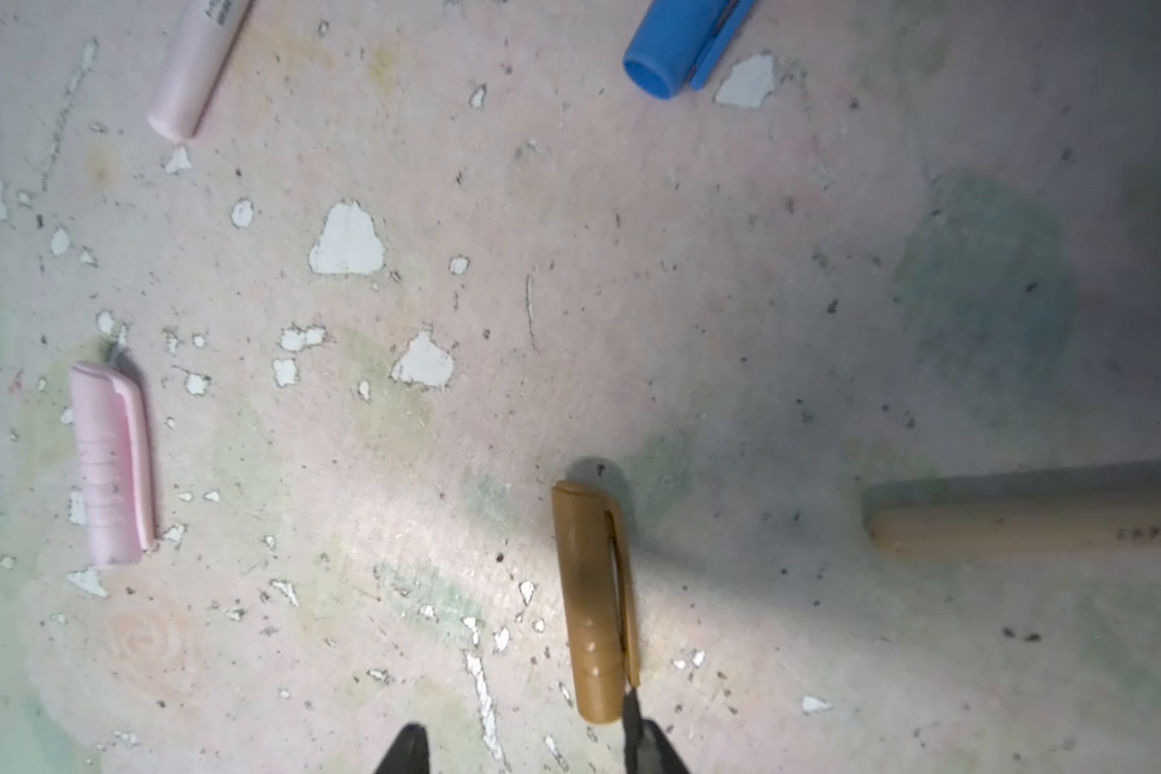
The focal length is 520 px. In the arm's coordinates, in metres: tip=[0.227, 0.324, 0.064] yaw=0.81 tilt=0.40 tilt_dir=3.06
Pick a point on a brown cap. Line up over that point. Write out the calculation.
Brown cap: at (596, 600)
Going straight down, the gripper lands at: (559, 630)
Gap right in the image ≈ 0.009 m
Gap up in the image ≈ 0.010 m
Image right, in the arm's axes = (cos(yaw), sin(yaw)) = (cos(0.81), sin(0.81)) = (0.689, 0.724)
Image up, in the arm's axes = (-sin(yaw), cos(yaw)) = (-0.724, 0.689)
Move = gap right * image right + gap up * image up = 0.009 * (0.689, 0.724) + 0.010 * (-0.724, 0.689) = (-0.001, 0.013) m
Target = tip + move = (0.227, 0.324) + (-0.001, 0.013) = (0.226, 0.337) m
Length of the move = sqrt((-0.001)^2 + 0.013^2) = 0.013 m
Already lined up (within 0.02 m)? 0.013 < 0.02, so yes
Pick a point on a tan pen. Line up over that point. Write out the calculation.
Tan pen: at (1053, 523)
Going straight down, the gripper lands at: (559, 630)
Gap right in the image ≈ 0.102 m
Gap up in the image ≈ 0.034 m
Image right, in the arm's axes = (cos(yaw), sin(yaw)) = (cos(0.81), sin(0.81)) = (0.689, 0.724)
Image up, in the arm's axes = (-sin(yaw), cos(yaw)) = (-0.724, 0.689)
Move = gap right * image right + gap up * image up = 0.102 * (0.689, 0.724) + 0.034 * (-0.724, 0.689) = (0.046, 0.097) m
Target = tip + move = (0.227, 0.324) + (0.046, 0.097) = (0.273, 0.421) m
Length of the move = sqrt(0.046^2 + 0.097^2) = 0.107 m
Already lined up (within 0.02 m)? 0.107 >= 0.02, so no
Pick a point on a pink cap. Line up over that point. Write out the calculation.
Pink cap: at (111, 462)
Going straight down, the gripper lands at: (559, 630)
Gap right in the image ≈ -0.135 m
Gap up in the image ≈ 0.037 m
Image right, in the arm's axes = (cos(yaw), sin(yaw)) = (cos(0.81), sin(0.81)) = (0.689, 0.724)
Image up, in the arm's axes = (-sin(yaw), cos(yaw)) = (-0.724, 0.689)
Move = gap right * image right + gap up * image up = -0.135 * (0.689, 0.724) + 0.037 * (-0.724, 0.689) = (-0.120, -0.072) m
Target = tip + move = (0.227, 0.324) + (-0.120, -0.072) = (0.107, 0.252) m
Length of the move = sqrt((-0.120)^2 + (-0.072)^2) = 0.140 m
Already lined up (within 0.02 m)? 0.140 >= 0.02, so no
